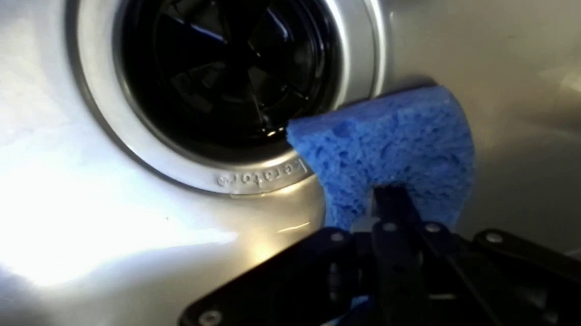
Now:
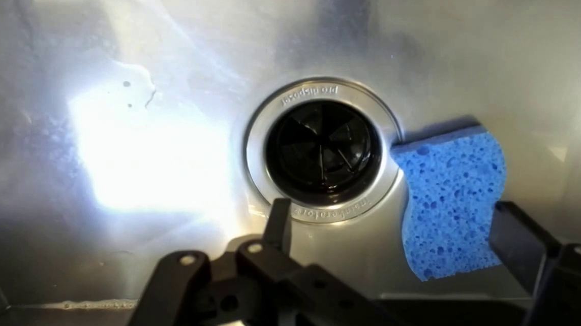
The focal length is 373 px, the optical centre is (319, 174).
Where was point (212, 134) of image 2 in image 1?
[6, 63]
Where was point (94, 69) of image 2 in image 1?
out of view
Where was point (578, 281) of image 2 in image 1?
on the gripper
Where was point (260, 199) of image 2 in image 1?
[149, 174]
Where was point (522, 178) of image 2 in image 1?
out of view
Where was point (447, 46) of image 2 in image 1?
out of view
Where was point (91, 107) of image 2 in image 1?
out of view
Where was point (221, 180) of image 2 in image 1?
[63, 153]
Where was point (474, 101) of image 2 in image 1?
out of view
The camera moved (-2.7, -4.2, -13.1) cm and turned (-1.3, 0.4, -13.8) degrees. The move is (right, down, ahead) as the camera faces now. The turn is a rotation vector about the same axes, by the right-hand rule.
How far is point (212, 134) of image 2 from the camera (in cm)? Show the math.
Same point in image 1: (6, 63)
Lens distortion: small
With the camera's turn undone = (6, 63) rotated by (1.3, -0.4, 13.8) degrees = (36, -20)
Disparity in x = 36 - 212 = -176 px
Pixels from centre = 36 - 319 = -283 px
Depth = (focal length · move right - pixels from centre · move ahead) / disparity = (373 · (-2.7) - (-283) · (-13.1)) / (-176) = (-1007.1 - 3707.3) / (-176) = -4714.4 / (-176) = 26.8 cm
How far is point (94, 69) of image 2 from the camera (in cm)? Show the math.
Same point in image 1: out of view, so can't triangulate
Depth ≈ 24.3 cm
